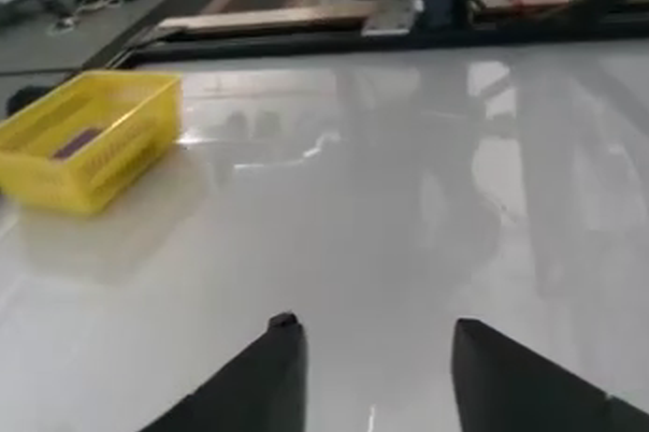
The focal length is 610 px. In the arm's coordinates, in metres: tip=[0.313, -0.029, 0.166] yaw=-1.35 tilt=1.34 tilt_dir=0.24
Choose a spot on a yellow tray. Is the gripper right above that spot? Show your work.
Yellow tray: pixel (73, 167)
Spot straight below the gripper: below the image
Error right in the image: about -0.204 m
Error up in the image: about 0.311 m
Image right, in the arm's axes = (cos(yaw), sin(yaw)) = (cos(-1.35), sin(-1.35)) = (0.219, -0.976)
Image up, in the arm's axes = (-sin(yaw), cos(yaw)) = (0.976, 0.219)
Move = error right * image right + error up * image up = -0.204 * (0.219, -0.976) + 0.311 * (0.976, 0.219) = (0.259, 0.267) m
Goal = tip + move = (0.313, -0.029) + (0.259, 0.267) = (0.572, 0.238) m
Length of the move = sqrt(0.259^2 + 0.267^2) = 0.372 m
Lined up (within 0.02 m)? 0.372 >= 0.02, so no
